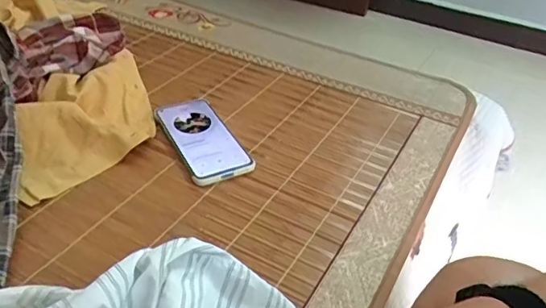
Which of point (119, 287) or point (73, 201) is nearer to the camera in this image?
point (119, 287)

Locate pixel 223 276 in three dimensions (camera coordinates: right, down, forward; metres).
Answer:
(-0.038, 0.095, 0.381)

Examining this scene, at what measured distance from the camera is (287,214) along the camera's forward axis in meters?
0.523

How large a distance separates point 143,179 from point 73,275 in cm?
13.8

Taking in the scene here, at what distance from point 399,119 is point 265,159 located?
8.51 inches

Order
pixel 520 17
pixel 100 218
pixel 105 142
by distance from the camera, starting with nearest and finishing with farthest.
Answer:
pixel 100 218
pixel 105 142
pixel 520 17

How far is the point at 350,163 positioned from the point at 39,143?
14.22 inches

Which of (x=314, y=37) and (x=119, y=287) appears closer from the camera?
(x=119, y=287)

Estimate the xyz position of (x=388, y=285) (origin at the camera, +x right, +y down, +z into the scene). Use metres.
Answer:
(0.105, 0.120, 0.451)

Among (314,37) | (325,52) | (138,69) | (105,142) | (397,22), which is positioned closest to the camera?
(105,142)

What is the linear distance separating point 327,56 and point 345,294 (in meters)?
0.467

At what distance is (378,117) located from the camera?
69.3 centimetres

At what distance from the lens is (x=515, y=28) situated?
7.035 ft

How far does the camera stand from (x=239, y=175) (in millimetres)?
563

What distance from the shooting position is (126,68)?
69.9 centimetres

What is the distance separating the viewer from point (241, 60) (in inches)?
31.15

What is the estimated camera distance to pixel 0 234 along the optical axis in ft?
1.478

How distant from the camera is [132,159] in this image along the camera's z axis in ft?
1.902

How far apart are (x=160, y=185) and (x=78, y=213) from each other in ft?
0.291

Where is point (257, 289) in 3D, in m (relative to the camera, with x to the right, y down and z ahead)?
(-0.012, 0.106, 0.388)

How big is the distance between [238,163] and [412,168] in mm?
210

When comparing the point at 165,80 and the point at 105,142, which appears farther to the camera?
the point at 165,80

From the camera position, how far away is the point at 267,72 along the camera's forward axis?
769mm
